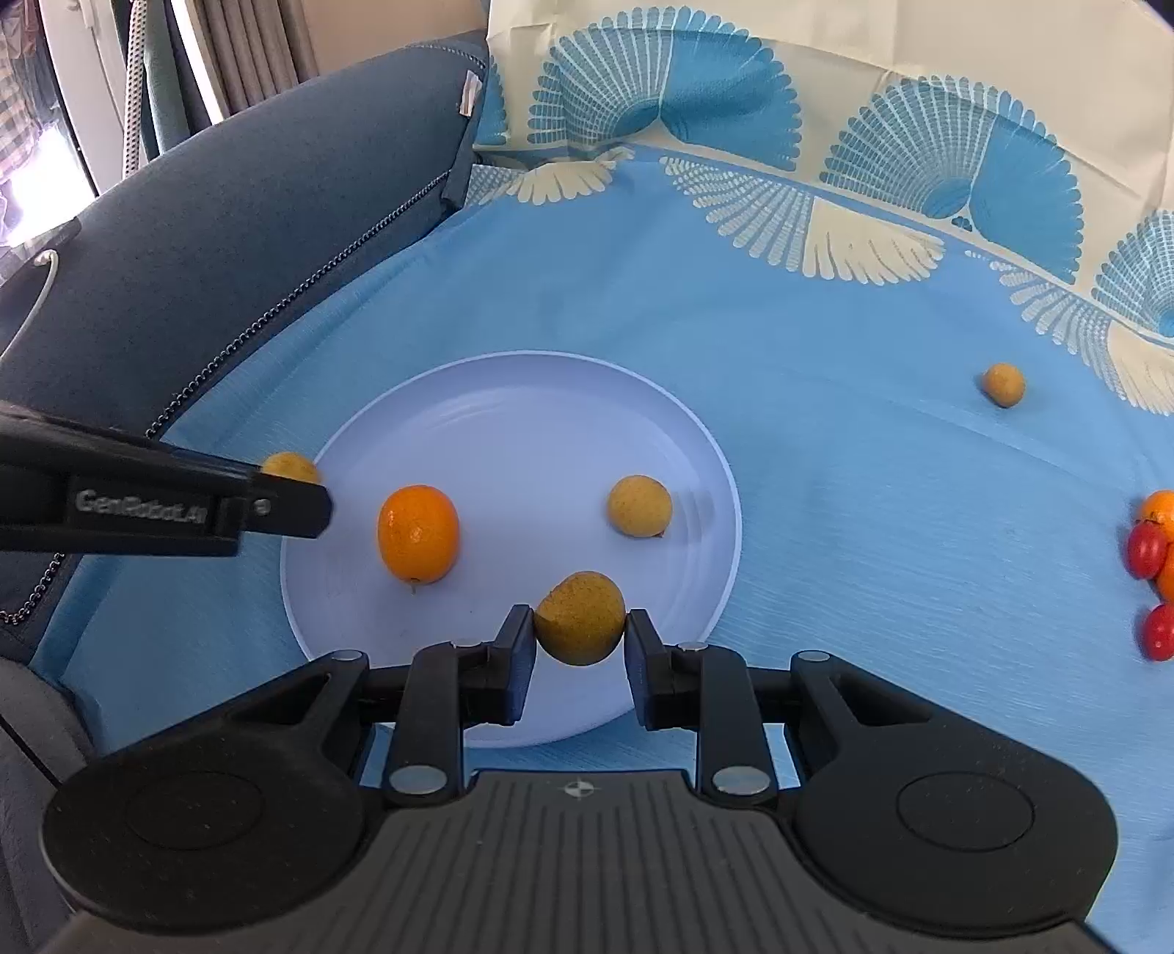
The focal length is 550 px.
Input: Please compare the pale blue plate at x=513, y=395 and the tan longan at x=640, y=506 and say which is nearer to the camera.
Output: The tan longan.
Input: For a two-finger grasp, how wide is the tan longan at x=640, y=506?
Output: 2.7 cm.
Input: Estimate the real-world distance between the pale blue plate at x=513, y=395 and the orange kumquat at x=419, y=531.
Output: 9.8 cm.
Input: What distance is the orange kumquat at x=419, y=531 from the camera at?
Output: 20.8 cm.
